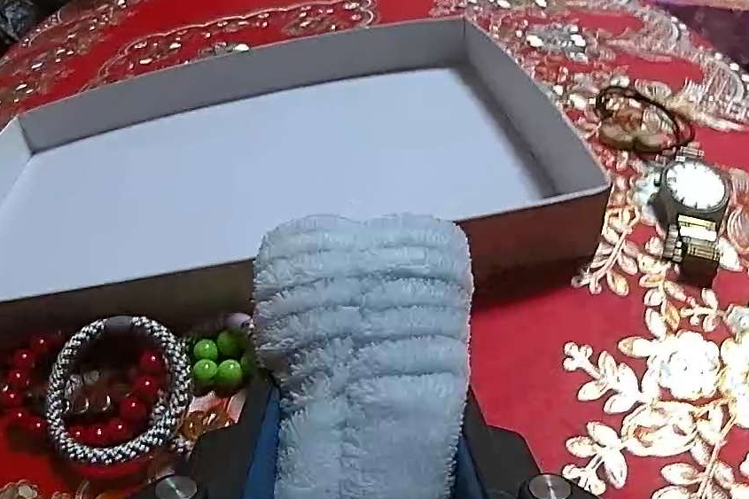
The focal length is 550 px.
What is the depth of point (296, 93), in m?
0.35
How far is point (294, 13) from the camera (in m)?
0.52
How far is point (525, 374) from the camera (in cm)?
17.5
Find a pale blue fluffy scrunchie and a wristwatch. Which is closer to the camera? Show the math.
Pale blue fluffy scrunchie: pixel (362, 307), depth ≈ 11.1 cm
Wristwatch: pixel (691, 187), depth ≈ 21.3 cm
Compare the depths: 11.1 < 21.3
Closer to the camera: pale blue fluffy scrunchie
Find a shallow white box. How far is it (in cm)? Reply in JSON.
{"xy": [135, 195], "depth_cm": 29.3}
